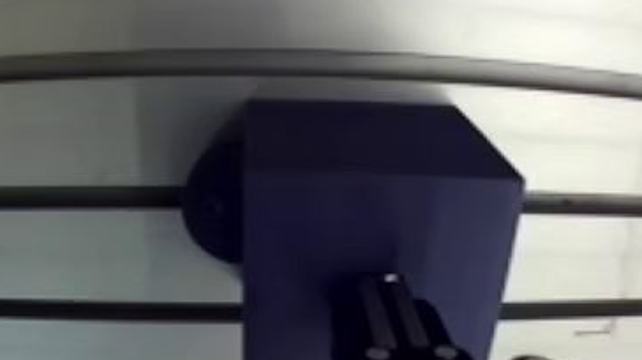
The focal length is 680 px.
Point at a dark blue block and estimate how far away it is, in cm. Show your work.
Location: (381, 186)
Opposite edges: (243, 238), (513, 228)
Span in the image = sqrt((513 - 243)**2 + (238 - 228)**2) = 270 px
Real span ~ 7.3 cm
Distance = focal length * real span / span in the image = 680 * 7.3 / 270 = 18.4 cm
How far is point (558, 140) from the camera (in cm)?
23.6
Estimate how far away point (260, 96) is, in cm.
22.9
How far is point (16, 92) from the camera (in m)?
0.23
